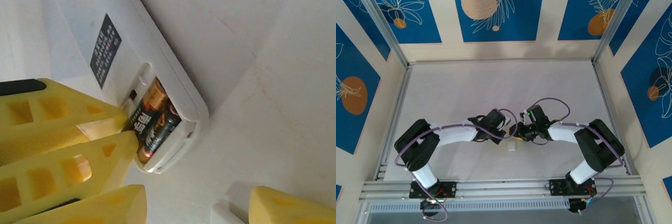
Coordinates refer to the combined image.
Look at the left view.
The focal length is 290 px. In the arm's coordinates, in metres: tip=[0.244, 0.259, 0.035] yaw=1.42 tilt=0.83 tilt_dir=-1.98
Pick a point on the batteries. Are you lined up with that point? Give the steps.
Batteries: at (153, 120)
Where the gripper would land if lowered vertically: (245, 171)
Gap right in the image: about -0.036 m
Gap up in the image: about 0.016 m
Image right, in the arm's axes = (cos(yaw), sin(yaw)) = (cos(1.42), sin(1.42)) = (0.150, 0.989)
Image up, in the arm's axes = (-sin(yaw), cos(yaw)) = (-0.989, 0.150)
Move = gap right * image right + gap up * image up = -0.036 * (0.150, 0.989) + 0.016 * (-0.989, 0.150) = (-0.021, -0.033) m
New position = tip + move = (0.244, 0.259) + (-0.021, -0.033) = (0.223, 0.226) m
Distance to move = sqrt((-0.021)^2 + (-0.033)^2) = 0.039 m
Lined up (within 0.02 m)? 0.039 >= 0.02, so no
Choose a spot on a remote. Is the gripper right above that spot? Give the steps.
Remote: at (73, 1)
Where the gripper would land if lowered vertically: (245, 171)
Gap right in the image: about -0.107 m
Gap up in the image: about 0.065 m
Image right, in the arm's axes = (cos(yaw), sin(yaw)) = (cos(1.42), sin(1.42)) = (0.150, 0.989)
Image up, in the arm's axes = (-sin(yaw), cos(yaw)) = (-0.989, 0.150)
Move = gap right * image right + gap up * image up = -0.107 * (0.150, 0.989) + 0.065 * (-0.989, 0.150) = (-0.080, -0.096) m
New position = tip + move = (0.244, 0.259) + (-0.080, -0.096) = (0.164, 0.163) m
Distance to move = sqrt((-0.080)^2 + (-0.096)^2) = 0.125 m
Lined up (within 0.02 m)? 0.125 >= 0.02, so no
